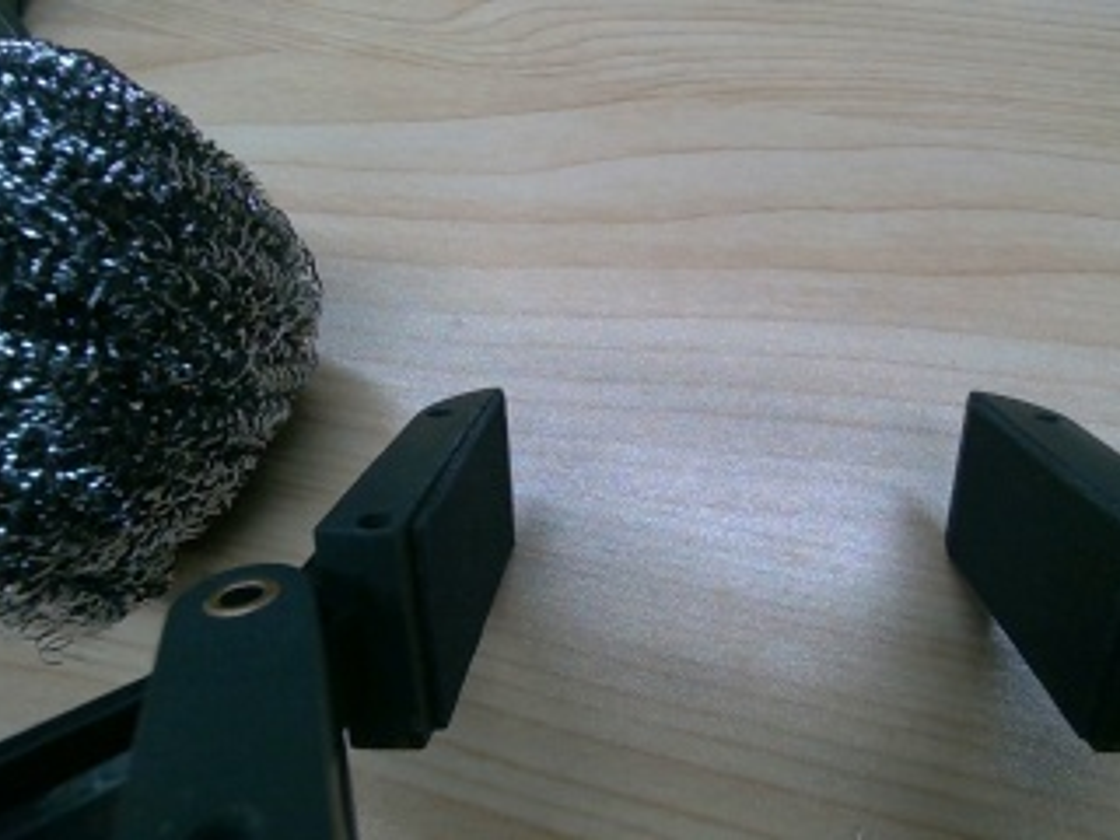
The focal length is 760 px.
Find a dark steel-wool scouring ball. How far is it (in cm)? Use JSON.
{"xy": [127, 288], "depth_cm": 7.5}
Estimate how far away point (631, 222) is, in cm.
13.6
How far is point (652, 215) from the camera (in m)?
0.137
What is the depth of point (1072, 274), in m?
0.131
